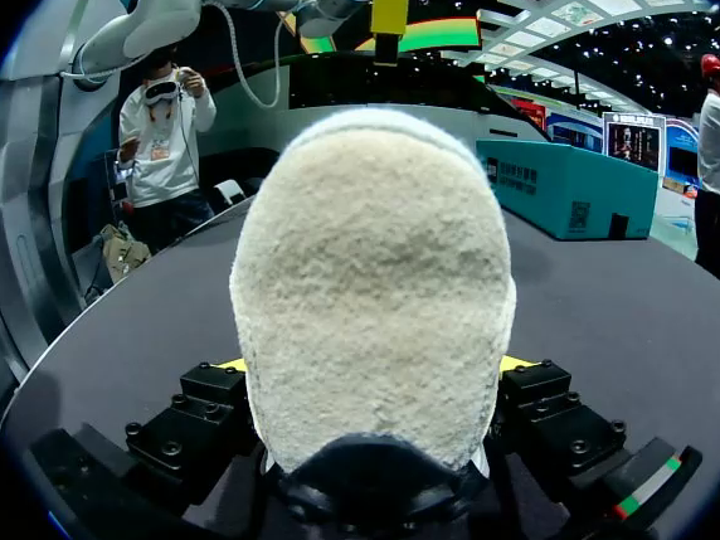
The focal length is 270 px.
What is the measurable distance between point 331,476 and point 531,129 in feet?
10.371

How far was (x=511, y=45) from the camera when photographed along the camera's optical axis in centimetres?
328.9

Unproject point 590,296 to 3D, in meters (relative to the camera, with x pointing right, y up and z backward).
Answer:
(0.217, -0.029, -0.181)

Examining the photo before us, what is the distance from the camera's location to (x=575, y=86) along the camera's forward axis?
3380 millimetres

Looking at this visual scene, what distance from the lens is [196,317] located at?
0.650ft

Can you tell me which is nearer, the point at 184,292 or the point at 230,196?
the point at 184,292

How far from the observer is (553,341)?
5.70 inches

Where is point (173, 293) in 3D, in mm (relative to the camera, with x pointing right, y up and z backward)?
(-202, -28, -236)

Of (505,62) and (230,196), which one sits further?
(505,62)

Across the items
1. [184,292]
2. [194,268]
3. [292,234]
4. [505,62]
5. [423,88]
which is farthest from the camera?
[505,62]

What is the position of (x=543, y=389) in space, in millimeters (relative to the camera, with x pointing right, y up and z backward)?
(56, -39, -63)

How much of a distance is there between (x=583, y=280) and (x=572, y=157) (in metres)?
0.178

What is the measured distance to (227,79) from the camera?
6.792ft

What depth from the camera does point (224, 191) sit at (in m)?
1.599

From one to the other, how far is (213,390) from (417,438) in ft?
0.202

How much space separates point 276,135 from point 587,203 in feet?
8.398

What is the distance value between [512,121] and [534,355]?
2.907 metres

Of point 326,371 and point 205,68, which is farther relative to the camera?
point 205,68

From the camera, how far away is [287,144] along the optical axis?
7.436 feet

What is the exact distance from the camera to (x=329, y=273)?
0.046m

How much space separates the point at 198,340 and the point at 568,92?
6.948 meters

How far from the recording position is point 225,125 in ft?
7.206

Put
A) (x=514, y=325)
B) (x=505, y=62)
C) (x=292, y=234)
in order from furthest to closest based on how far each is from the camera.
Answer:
(x=505, y=62) > (x=514, y=325) > (x=292, y=234)
